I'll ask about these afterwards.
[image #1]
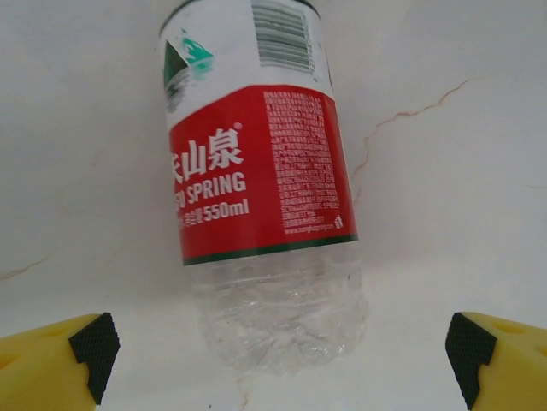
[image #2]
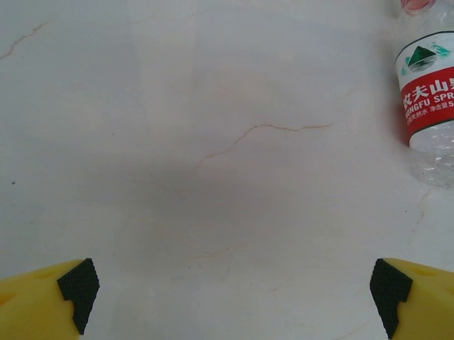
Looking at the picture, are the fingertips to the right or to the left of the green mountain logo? left
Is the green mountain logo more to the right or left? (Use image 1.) left
